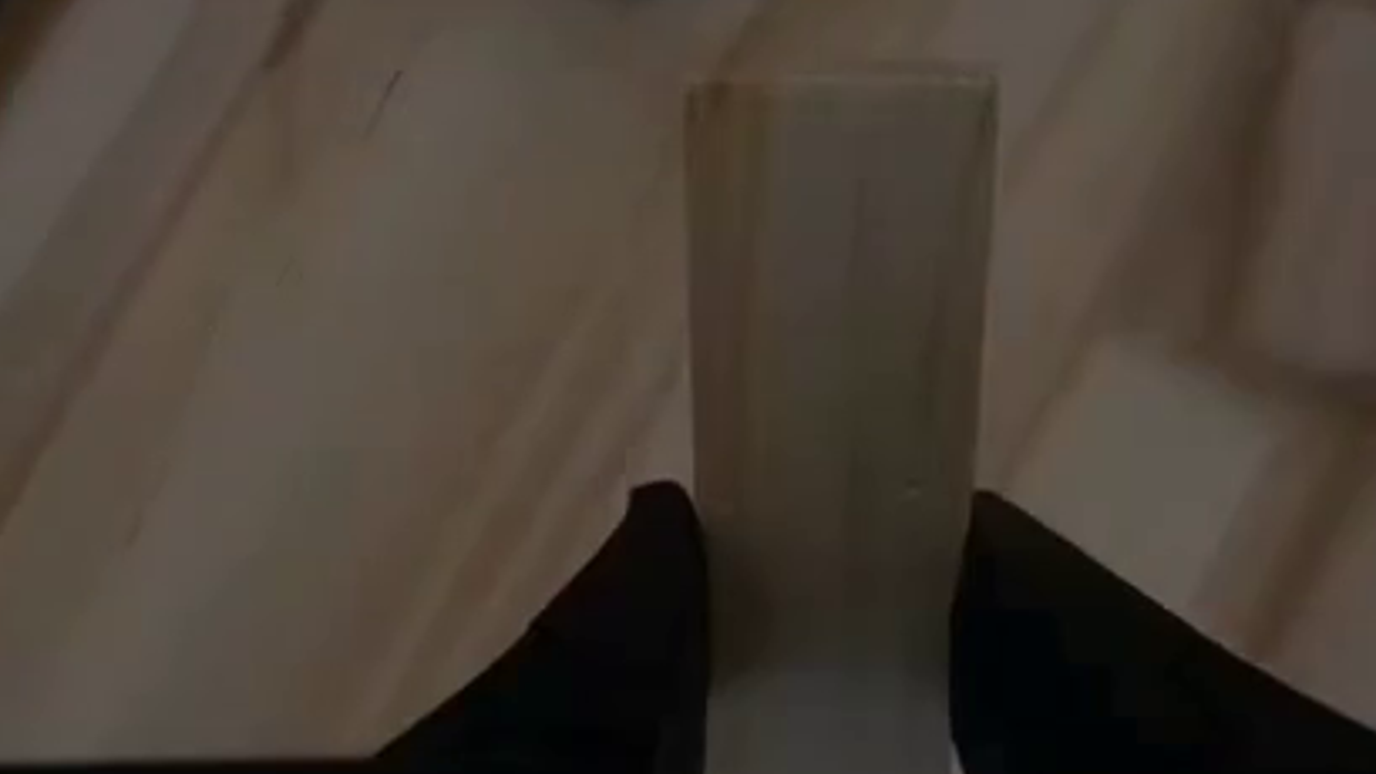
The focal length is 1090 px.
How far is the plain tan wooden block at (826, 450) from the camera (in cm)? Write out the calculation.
True size: about 2.4 cm
Edges: (694, 450), (973, 450)
Apparent size = 973 - 694 = 279 px
Depth = focal length * true size / apparent size = 1090 * 2.4 / 279 = 9.4 cm
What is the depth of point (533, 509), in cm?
22.7
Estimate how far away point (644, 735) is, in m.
0.061
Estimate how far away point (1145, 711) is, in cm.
6.4
